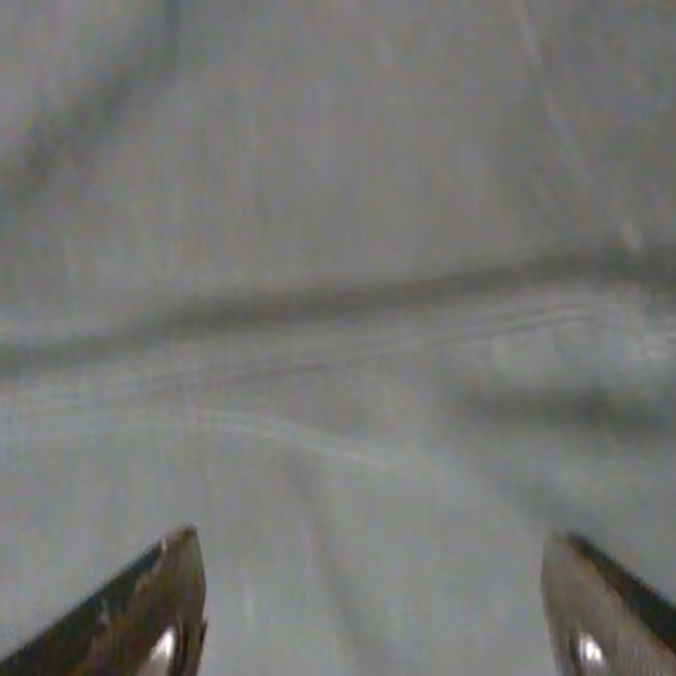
To be aimed dead at the fabric seen at (385,284), I should move in my camera view up.
The approach-axis offset between the TCP and the fabric seen at (385,284) is 8.5 cm.
